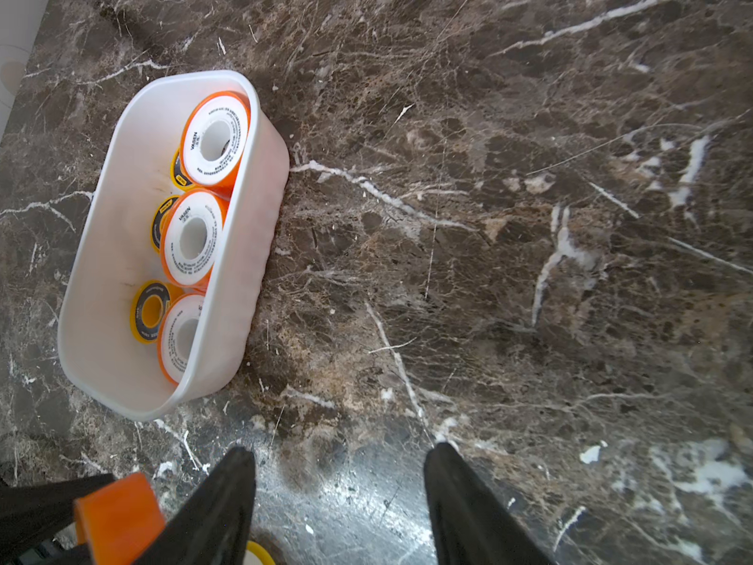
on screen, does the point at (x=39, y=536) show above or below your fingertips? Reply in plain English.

The point at (x=39, y=536) appears below the fingertips in the photo.

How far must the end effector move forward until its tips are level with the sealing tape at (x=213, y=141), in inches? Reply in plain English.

Measured along the approach axis, the fingertips are short of the sealing tape at (x=213, y=141) by 8.4 in.

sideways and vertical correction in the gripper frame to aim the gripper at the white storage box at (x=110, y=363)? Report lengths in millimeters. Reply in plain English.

The alignment correction needed for the white storage box at (x=110, y=363) in the tool frame is 201 mm to the left and 95 mm down.

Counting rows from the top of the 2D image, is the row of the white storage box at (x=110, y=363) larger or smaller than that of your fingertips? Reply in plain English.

The row number is smaller for the white storage box at (x=110, y=363).

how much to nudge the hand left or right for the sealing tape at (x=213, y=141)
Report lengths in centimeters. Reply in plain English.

Lining my fingers up with the sealing tape at (x=213, y=141) takes a sideways move of 10.4 cm to the left.

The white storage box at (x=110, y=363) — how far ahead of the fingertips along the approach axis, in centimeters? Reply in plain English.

Ignoring sideways offset, the white storage box at (x=110, y=363) is ahead of the fingertips along the gripper's axis by 15.1 cm.

